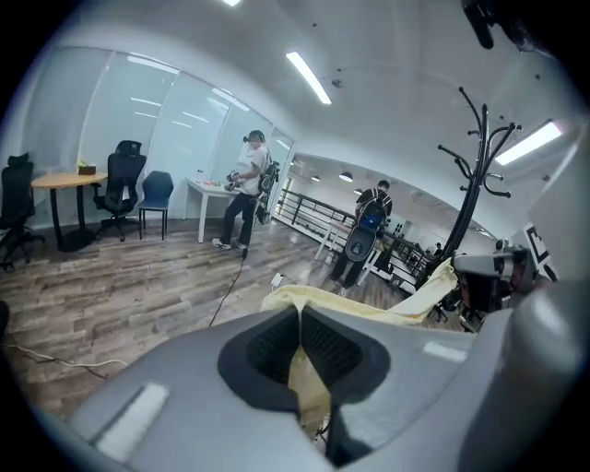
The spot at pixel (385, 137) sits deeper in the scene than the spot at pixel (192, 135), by 0.84 m.
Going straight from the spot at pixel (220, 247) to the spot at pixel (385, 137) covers 3.93 m.
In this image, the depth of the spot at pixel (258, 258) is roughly 1.91 m.
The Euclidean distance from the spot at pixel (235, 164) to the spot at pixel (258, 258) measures 2.01 m.
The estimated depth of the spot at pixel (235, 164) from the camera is 2.48 m.
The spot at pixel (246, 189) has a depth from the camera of 1.63 m.
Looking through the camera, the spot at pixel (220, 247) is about 1.80 m away.
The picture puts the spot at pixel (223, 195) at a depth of 1.68 m.
